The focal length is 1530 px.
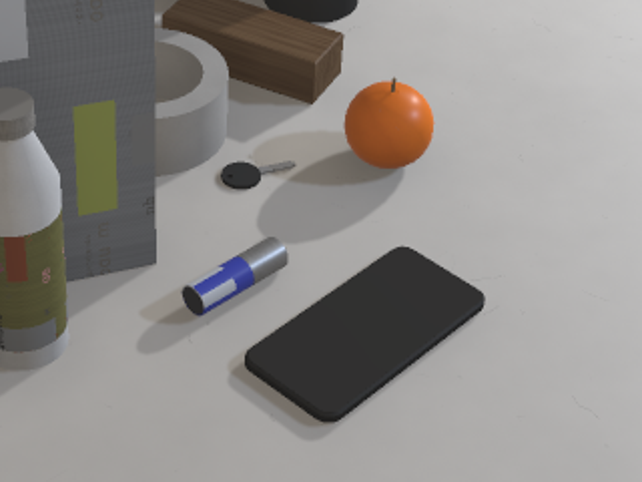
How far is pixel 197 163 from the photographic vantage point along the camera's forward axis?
103.7cm

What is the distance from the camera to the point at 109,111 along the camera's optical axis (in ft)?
2.857

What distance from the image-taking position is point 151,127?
890 mm

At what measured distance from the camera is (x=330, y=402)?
2.842ft

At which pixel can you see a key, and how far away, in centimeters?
[249,173], 103.1 centimeters

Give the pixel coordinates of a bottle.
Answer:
(15, 237)

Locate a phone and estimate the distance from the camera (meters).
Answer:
(364, 334), 0.911 meters

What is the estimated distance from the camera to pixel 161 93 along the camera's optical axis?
109.4 centimetres

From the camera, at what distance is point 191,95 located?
1019 mm

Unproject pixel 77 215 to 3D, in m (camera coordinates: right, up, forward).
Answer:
(-0.145, 0.015, 0.910)

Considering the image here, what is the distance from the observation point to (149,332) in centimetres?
91.2

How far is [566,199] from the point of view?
1036 mm
